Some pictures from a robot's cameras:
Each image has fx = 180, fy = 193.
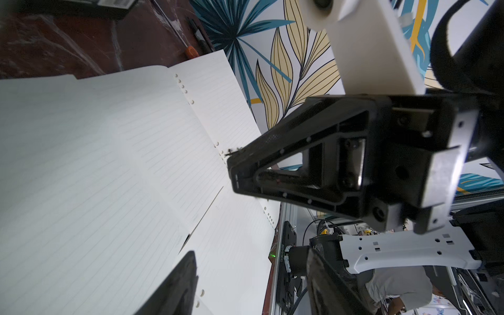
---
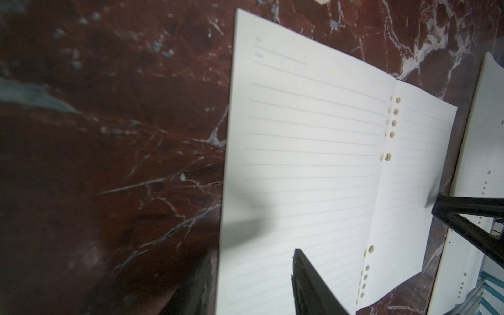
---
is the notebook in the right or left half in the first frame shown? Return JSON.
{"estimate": "left"}
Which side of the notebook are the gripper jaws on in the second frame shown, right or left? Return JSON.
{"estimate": "left"}
